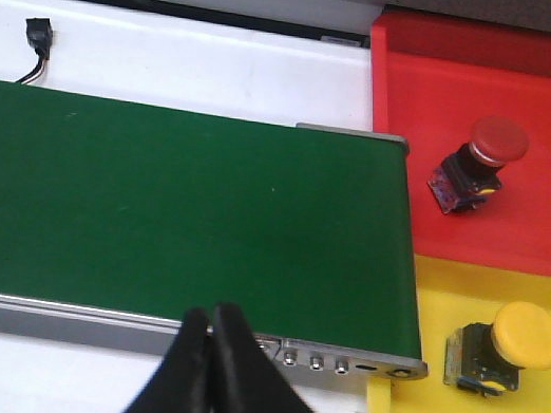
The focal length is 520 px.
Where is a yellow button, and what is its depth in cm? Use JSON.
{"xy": [521, 327], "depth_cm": 28.6}
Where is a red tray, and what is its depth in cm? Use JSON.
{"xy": [447, 72], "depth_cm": 49.6}
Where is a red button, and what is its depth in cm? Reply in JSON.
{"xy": [498, 137], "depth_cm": 35.6}
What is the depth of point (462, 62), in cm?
50.1
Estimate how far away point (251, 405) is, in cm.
7.5
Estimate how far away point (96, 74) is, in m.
0.462
